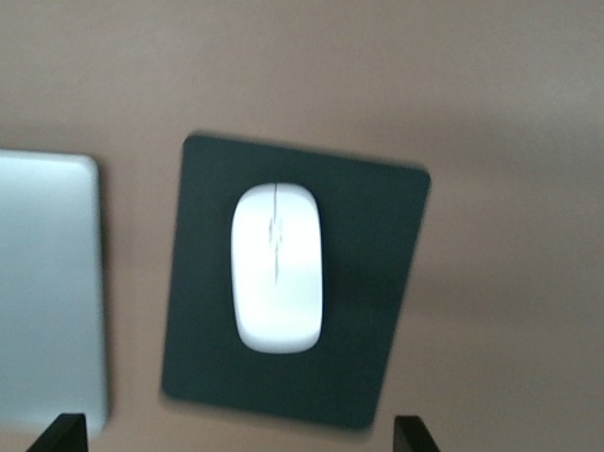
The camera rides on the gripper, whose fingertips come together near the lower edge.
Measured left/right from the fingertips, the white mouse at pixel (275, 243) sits 12 mm right.
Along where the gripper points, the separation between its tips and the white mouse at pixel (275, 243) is 167 mm.
